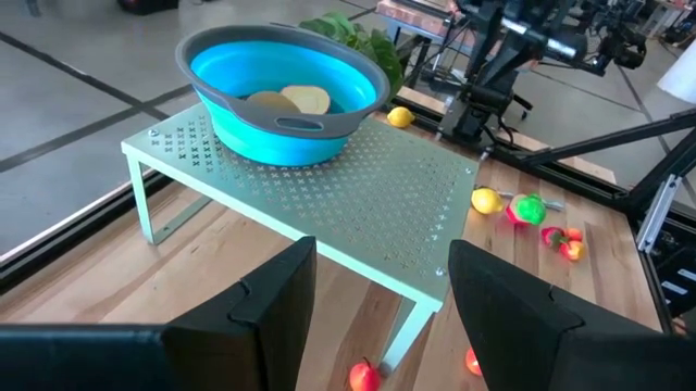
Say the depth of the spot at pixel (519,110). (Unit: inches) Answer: 115.2
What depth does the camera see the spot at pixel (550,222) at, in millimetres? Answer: 645
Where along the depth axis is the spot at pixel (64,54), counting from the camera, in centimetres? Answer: 225.9
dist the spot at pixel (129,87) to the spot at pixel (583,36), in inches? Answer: 95.8
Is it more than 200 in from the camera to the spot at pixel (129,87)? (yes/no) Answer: no
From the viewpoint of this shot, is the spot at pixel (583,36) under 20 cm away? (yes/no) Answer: no
